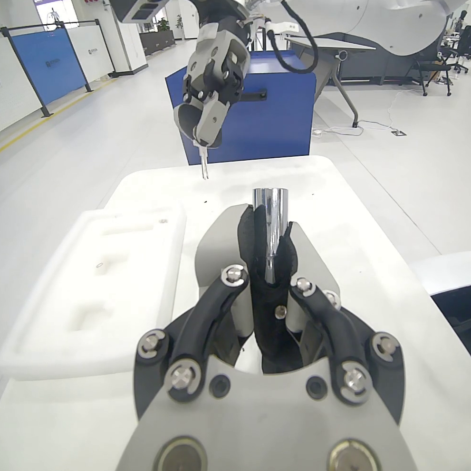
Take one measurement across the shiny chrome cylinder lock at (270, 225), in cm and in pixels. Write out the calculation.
True size: about 4.9 cm
Edges: (270, 187), (270, 283)
Size in the image = 283 - 187 = 96 px
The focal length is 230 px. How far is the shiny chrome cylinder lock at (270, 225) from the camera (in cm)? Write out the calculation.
Depth = focal length * true size / size in the image = 230 * 4.9 / 96 = 11.7 cm
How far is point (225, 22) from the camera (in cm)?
24.1
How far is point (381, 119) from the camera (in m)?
2.630
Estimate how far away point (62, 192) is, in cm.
168.5
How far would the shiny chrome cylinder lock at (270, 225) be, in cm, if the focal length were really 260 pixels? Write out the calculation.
Depth = focal length * true size / size in the image = 260 * 4.9 / 96 = 13.3 cm
